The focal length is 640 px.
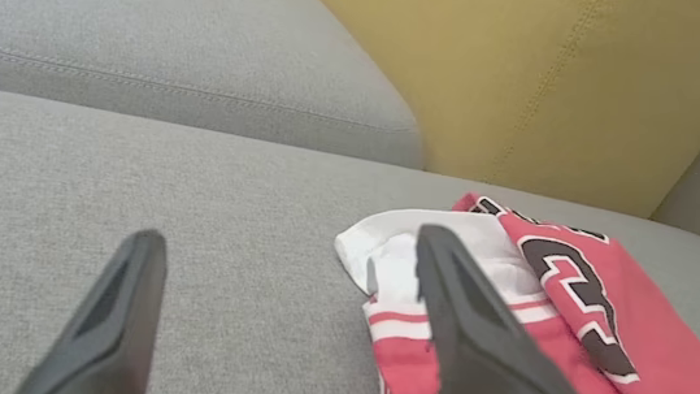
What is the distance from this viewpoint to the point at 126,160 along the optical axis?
1.198ft

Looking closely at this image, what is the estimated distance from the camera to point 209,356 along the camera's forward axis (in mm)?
257

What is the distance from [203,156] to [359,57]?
0.466 meters

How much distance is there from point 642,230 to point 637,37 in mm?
202

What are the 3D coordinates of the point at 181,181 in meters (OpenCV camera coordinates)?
(-0.099, -0.009, 0.365)

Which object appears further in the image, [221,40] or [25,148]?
[221,40]

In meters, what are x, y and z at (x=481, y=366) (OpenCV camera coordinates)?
(0.016, 0.021, 0.080)

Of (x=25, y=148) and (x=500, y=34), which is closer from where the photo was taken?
(x=25, y=148)

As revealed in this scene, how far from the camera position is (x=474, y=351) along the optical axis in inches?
3.20

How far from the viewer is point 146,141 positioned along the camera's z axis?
1.331 feet

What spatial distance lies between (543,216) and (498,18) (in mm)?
299

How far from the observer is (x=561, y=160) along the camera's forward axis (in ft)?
2.448

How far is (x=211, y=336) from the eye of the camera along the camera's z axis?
0.876 feet

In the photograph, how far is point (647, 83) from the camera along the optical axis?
0.717 m

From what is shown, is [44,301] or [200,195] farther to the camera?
[200,195]

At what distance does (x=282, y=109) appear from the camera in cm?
64.2

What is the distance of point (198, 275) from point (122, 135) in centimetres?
15.2

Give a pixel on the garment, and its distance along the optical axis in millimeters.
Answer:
(624, 375), 271 millimeters
